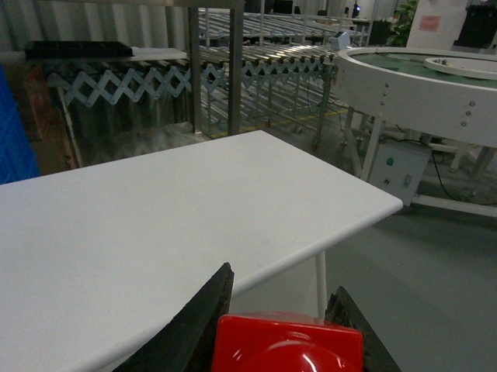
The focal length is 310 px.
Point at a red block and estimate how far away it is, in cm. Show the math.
Pixel: (287, 345)
Edges: (215, 343), (363, 343)
Apparent span = 363 − 215 = 148 px
Real span ≈ 3.2 cm
Distance = focal length × real span ÷ apparent span = 310 × 3.2 ÷ 148 = 6.7 cm
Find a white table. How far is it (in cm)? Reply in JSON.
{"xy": [140, 232], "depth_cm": 51.7}
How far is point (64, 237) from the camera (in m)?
0.499
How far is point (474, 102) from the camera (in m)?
1.328
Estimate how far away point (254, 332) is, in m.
0.067
